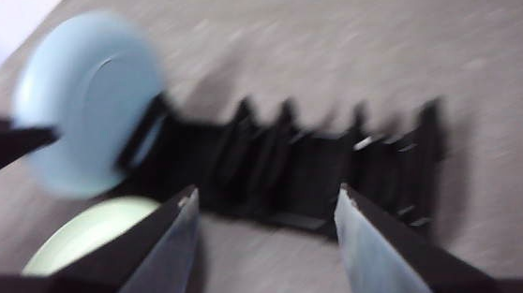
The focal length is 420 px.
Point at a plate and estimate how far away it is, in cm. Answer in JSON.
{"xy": [89, 82], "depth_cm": 37.2}
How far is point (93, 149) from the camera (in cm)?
40.1
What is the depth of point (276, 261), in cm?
39.5
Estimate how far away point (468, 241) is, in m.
0.352
